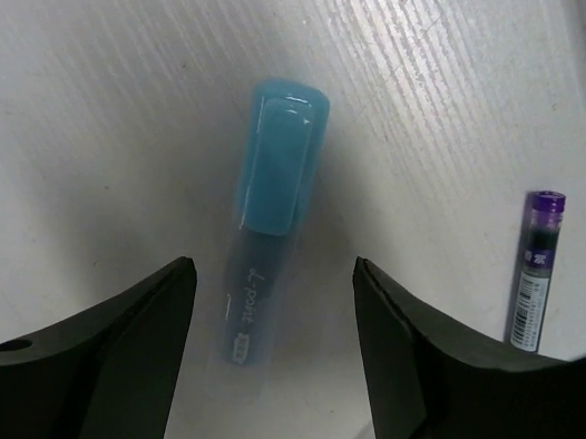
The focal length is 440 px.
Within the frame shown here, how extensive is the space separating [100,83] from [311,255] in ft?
0.29

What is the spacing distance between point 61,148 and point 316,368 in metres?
0.12

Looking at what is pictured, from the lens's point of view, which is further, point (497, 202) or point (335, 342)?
point (335, 342)

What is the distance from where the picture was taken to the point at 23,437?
0.06m

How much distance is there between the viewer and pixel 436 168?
14.5 centimetres

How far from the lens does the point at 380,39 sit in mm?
132

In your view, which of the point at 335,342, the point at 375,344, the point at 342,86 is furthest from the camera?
the point at 335,342

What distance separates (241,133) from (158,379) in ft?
0.25

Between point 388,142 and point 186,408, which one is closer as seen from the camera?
point 388,142

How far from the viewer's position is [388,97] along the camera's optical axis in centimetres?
13.7

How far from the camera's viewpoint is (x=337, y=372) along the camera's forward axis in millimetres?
173

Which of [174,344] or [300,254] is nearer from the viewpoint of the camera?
[174,344]

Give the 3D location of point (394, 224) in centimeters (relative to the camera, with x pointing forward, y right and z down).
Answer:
(15.2, 3.5, 0.2)

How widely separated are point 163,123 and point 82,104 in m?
0.03

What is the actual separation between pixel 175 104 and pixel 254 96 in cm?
2.6

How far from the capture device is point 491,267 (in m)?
0.16

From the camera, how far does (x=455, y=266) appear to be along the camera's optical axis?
0.16m

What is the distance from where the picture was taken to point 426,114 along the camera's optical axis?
13.9 cm

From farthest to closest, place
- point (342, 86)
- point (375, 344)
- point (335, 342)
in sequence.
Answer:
point (335, 342) → point (342, 86) → point (375, 344)

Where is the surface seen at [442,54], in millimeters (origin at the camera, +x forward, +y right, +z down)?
(133, 46, -50)

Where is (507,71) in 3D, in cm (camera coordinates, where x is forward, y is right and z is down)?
(13.4, 6.6, -4.6)

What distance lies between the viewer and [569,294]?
160 mm
